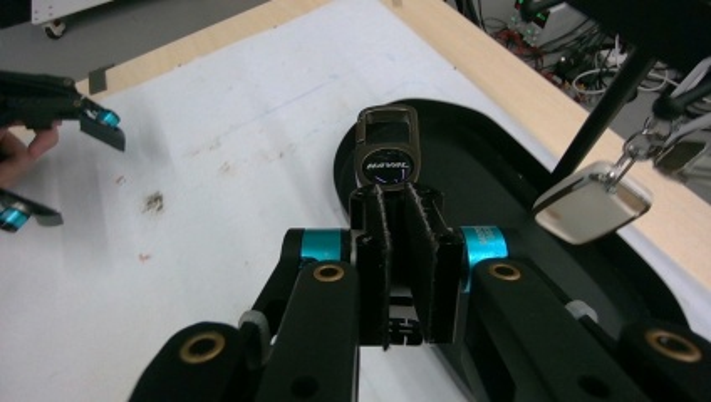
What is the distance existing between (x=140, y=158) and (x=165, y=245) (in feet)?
0.37

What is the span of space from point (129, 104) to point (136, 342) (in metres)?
0.27

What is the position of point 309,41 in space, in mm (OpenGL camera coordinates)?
(-55, 193, -439)

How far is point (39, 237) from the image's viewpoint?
33.3 centimetres

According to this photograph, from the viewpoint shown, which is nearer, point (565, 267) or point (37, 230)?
point (565, 267)

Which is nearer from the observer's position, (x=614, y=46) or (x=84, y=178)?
(x=84, y=178)

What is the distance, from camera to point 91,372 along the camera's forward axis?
0.878 ft

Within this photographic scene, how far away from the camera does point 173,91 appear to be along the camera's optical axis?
0.42 metres

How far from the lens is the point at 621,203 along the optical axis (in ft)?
0.62

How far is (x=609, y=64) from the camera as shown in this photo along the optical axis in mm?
1201

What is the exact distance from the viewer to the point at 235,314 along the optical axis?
279 millimetres

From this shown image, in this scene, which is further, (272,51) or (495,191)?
(272,51)

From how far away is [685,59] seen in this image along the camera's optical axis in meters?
0.14

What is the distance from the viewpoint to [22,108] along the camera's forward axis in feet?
0.96

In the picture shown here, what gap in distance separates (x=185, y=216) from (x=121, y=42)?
1584 millimetres

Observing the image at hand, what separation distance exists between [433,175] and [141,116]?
0.32 metres

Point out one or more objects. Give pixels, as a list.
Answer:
- dark key fob (386, 154)

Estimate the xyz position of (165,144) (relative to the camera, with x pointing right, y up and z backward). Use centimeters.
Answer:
(-19.7, 5.8, -37.6)
